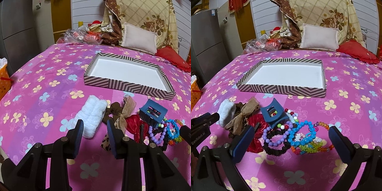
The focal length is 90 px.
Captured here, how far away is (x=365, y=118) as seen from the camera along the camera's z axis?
172 mm

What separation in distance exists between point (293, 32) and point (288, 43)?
15.8cm

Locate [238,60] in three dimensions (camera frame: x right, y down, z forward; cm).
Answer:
(-43.3, -32.0, 69.0)

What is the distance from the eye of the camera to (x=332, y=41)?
0.712 meters

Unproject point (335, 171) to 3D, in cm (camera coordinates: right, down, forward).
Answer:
(9.2, 14.4, 10.7)

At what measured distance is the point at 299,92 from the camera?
0.263m

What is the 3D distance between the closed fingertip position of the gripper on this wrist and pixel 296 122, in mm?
74

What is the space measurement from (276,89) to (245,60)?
60.5cm

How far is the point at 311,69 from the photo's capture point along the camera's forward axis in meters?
0.390

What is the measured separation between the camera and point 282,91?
0.279 m

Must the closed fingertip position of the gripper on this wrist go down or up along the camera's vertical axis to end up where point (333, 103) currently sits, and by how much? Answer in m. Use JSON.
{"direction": "up", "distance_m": 0.022}

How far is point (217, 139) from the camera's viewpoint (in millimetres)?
187

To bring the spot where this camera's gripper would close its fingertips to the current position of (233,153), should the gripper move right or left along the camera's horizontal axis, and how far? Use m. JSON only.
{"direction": "left", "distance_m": 0.054}

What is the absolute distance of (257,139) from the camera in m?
0.186

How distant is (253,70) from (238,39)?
4.574 ft

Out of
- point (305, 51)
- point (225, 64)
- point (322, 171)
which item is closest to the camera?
point (322, 171)

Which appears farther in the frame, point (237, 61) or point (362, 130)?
point (237, 61)

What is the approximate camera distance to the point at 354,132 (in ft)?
0.511

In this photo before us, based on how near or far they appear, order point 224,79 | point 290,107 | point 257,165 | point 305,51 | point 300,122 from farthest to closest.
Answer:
point 305,51 > point 224,79 > point 290,107 > point 300,122 > point 257,165

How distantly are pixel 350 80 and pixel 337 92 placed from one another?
11.7cm

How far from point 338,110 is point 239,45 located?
176.7 centimetres

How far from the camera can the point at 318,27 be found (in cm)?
76.1

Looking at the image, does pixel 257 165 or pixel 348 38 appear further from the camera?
pixel 348 38

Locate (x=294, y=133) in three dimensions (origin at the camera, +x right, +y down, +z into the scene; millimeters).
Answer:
(18, 83, 185)

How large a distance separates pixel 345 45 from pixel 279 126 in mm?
883

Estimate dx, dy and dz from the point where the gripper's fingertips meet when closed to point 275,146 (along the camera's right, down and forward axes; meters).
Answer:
(-0.032, 0.060, 0.038)

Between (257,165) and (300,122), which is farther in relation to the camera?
(300,122)
